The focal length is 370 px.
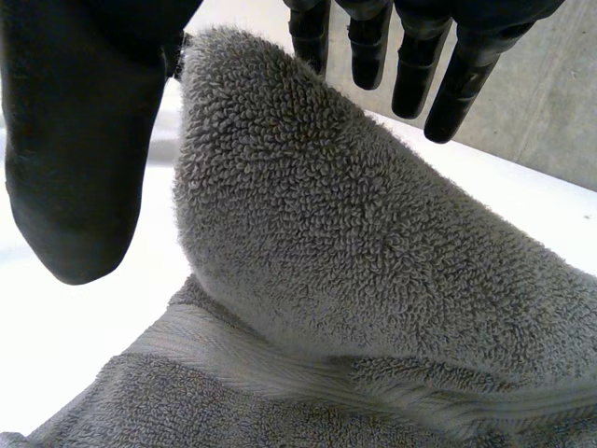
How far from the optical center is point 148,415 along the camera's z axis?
15.5 centimetres

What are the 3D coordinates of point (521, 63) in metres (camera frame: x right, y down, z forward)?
(0.370, -0.256, 0.593)

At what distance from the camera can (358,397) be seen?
17.1 centimetres

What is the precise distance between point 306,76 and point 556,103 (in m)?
0.64

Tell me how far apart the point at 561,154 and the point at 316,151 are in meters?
0.64

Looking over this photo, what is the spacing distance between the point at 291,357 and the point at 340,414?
3.4 cm

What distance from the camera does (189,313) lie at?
202 mm

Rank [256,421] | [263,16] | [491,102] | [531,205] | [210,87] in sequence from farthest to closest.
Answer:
[263,16] → [491,102] → [531,205] → [256,421] → [210,87]

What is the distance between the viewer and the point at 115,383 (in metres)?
0.17

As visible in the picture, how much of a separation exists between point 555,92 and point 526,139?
0.260 ft

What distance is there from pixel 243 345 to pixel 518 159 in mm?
623

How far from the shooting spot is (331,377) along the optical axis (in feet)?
0.58

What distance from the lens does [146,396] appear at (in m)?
0.16

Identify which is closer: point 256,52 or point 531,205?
point 256,52

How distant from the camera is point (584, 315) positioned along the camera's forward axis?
0.11 m

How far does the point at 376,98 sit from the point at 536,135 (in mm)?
367

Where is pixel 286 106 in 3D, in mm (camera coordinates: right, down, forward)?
(-2, -26, 85)

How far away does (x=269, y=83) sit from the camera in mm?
85

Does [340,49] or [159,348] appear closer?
[159,348]

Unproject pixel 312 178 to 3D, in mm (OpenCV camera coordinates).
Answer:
(4, -10, 87)

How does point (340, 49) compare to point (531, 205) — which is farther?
point (340, 49)

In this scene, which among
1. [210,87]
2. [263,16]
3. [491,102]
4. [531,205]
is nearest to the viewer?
[210,87]

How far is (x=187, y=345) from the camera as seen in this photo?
0.608ft
